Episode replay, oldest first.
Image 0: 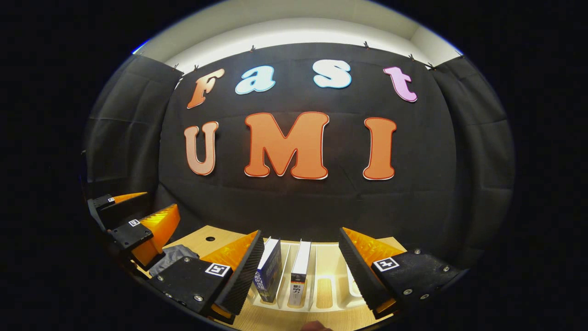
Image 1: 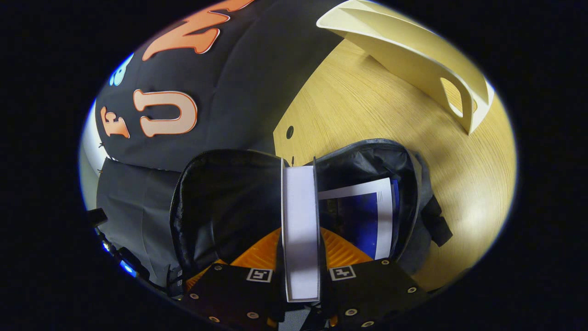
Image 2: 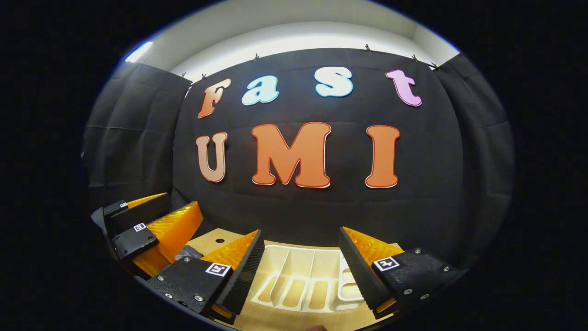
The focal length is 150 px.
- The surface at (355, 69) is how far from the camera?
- 53.6 cm
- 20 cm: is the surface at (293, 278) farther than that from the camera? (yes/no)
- Yes
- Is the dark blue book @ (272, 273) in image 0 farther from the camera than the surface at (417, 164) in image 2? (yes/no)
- No
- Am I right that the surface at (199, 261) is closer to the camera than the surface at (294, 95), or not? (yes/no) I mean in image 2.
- Yes
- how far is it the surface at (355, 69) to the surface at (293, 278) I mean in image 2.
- 110.6 cm
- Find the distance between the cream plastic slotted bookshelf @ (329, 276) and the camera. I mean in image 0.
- 39.1 cm
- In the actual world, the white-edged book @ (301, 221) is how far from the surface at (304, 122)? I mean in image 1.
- 41.7 cm
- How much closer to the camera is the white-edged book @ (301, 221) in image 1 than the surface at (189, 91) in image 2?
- 69.2 cm
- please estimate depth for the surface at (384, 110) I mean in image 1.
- 21.9 cm
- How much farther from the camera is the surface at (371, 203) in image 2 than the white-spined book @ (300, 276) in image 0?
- 37.9 cm
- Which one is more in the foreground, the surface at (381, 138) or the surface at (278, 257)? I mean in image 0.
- The surface at (278, 257)
